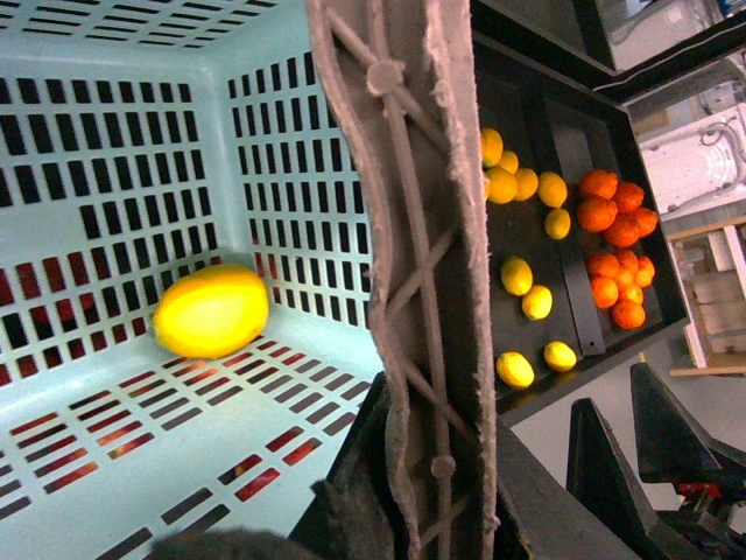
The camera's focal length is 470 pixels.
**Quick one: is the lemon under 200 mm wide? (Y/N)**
Y

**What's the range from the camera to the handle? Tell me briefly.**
The distance from the camera to the handle is 68 mm.

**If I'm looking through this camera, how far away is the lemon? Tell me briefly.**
The depth of the lemon is 301 mm.

